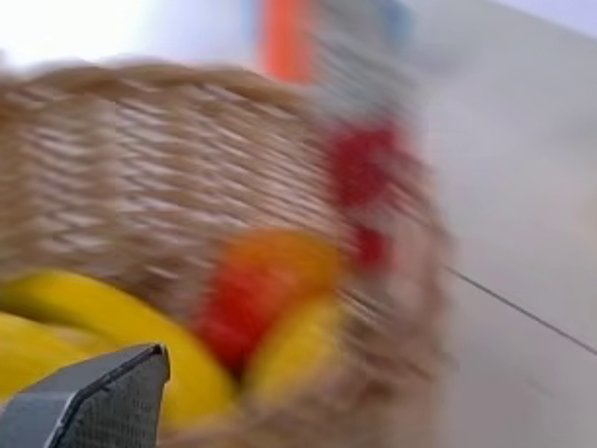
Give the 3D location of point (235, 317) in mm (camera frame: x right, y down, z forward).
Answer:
(-22, 34, 277)

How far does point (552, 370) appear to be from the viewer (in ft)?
1.061

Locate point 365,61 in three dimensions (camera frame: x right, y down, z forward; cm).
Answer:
(1.3, -3.1, 15.3)

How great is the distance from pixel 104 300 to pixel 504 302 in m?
0.191

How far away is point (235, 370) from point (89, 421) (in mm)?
200

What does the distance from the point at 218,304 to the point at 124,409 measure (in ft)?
0.653

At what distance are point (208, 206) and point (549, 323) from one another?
16.6 centimetres

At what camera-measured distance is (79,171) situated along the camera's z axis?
0.306 metres

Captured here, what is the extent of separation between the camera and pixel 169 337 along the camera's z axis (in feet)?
0.862

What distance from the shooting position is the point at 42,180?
30.0 centimetres

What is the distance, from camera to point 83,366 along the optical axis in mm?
91

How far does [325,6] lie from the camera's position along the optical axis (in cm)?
15.2

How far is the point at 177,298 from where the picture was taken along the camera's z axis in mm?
328

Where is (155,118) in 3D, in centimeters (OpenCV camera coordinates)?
(-5.4, -4.0, 30.7)

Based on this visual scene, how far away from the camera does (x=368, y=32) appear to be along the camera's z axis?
0.152m

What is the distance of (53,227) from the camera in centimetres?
30.8
